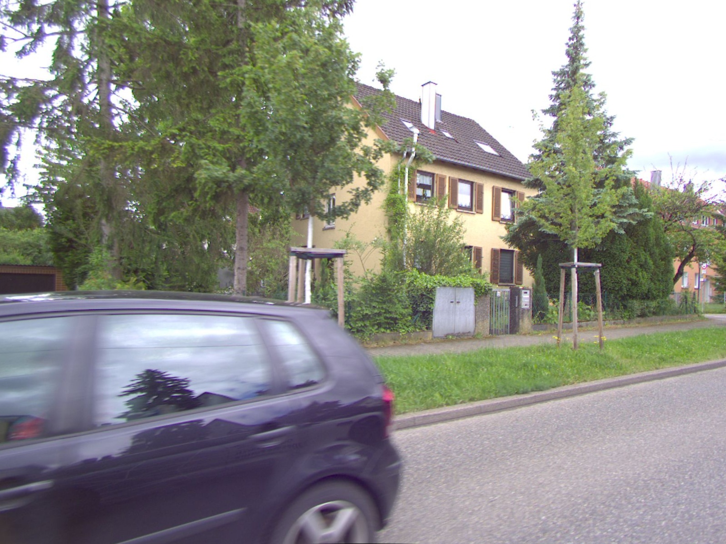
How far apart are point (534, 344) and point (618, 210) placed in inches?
330

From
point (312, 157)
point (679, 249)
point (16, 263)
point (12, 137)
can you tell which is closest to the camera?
point (312, 157)

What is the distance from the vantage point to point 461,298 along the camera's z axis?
11053 mm

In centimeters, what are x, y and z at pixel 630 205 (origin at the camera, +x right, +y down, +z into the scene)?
(888, -214, 1479)

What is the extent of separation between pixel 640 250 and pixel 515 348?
32.9 ft

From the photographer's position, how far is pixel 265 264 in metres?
14.9

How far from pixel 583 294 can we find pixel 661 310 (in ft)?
13.0

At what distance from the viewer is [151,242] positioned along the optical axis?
405 inches

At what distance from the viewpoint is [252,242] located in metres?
16.2

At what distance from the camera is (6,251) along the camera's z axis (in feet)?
114

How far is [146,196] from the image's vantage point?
10694mm

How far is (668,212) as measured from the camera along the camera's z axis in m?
18.8

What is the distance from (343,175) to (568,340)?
20.9 ft

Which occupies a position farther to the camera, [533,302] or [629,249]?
[629,249]

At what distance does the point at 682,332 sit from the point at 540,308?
3.44 meters

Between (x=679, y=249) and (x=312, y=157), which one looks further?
(x=679, y=249)

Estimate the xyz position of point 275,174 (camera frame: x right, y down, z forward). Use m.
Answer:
(-1.25, -1.34, 6.39)

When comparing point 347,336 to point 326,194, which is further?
point 326,194

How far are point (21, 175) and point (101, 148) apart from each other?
371cm

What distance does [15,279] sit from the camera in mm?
24325

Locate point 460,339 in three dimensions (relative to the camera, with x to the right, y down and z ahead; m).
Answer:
(2.25, 1.49, 10.31)

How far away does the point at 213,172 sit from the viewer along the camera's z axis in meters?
5.75

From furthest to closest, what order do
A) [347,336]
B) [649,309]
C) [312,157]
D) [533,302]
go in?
1. [649,309]
2. [533,302]
3. [312,157]
4. [347,336]
